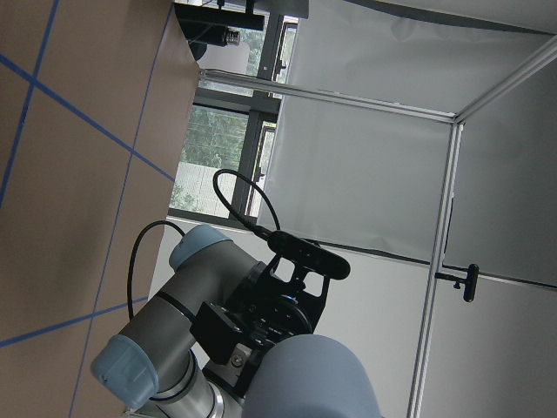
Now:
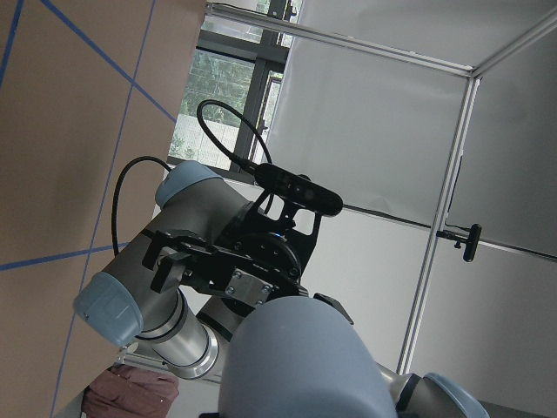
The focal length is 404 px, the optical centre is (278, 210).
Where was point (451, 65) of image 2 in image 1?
[434, 113]
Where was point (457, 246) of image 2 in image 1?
[456, 286]
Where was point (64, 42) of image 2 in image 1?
[68, 125]
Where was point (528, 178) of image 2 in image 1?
[523, 210]
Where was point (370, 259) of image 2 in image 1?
[373, 300]
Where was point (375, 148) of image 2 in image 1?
[370, 189]
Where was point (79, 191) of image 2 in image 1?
[83, 259]
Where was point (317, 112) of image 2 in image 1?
[311, 158]
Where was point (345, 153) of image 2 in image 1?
[341, 196]
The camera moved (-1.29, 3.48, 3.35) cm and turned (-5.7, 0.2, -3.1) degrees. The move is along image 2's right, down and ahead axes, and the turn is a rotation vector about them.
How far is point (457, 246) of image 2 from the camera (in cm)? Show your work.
Match in image 1: (456, 286)
Lens distortion: small
With the camera's turn undone = (456, 286) rotated by (5.7, -0.2, 3.1) degrees = (449, 254)
Parallax in x = 449 − 457 = -8 px, too small to triangulate
Depth by eye ≈ 127.5 cm
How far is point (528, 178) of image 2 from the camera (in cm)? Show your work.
Match in image 1: (523, 210)
Lens distortion: small
With the camera's turn undone = (523, 210) rotated by (5.7, -0.2, 3.1) degrees = (523, 183)
Parallax in x = 523 − 528 = -5 px, too small to triangulate
Depth by eye ≈ 256.5 cm
